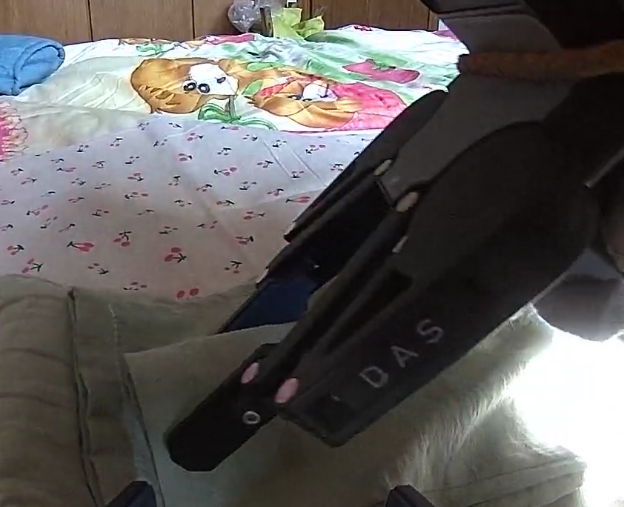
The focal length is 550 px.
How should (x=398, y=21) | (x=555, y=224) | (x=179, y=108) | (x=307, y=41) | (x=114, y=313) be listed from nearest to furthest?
(x=555, y=224)
(x=114, y=313)
(x=179, y=108)
(x=307, y=41)
(x=398, y=21)

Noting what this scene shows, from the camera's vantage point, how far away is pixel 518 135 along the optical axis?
0.395ft

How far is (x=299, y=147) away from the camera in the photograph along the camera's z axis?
0.480 metres

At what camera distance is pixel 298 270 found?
0.193 metres

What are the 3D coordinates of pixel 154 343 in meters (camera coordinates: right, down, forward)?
(-0.060, 0.033, 0.201)

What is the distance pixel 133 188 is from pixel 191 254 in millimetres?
129

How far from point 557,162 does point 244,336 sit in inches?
4.66

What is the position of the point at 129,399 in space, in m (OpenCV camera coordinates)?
(-0.062, 0.048, 0.174)

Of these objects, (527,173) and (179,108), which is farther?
(179,108)

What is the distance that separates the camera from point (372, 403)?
0.119 meters

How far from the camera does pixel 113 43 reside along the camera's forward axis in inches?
43.34

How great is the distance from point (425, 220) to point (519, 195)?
0.093 ft

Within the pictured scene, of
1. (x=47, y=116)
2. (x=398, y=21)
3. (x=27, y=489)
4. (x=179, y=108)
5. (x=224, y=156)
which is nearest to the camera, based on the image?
(x=27, y=489)

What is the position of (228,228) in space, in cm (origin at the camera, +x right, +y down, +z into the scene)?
(-5.5, -1.7, 36.7)

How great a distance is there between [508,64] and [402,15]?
330.0 cm

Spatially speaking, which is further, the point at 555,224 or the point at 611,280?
the point at 611,280

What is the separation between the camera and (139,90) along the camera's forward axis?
71.1 centimetres

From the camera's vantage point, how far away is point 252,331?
19.0 cm

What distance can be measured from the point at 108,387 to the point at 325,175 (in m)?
0.297

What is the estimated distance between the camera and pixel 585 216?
0.104 metres

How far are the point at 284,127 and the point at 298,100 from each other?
0.050m

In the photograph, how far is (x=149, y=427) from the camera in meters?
0.165

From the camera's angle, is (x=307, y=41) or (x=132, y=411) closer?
(x=132, y=411)
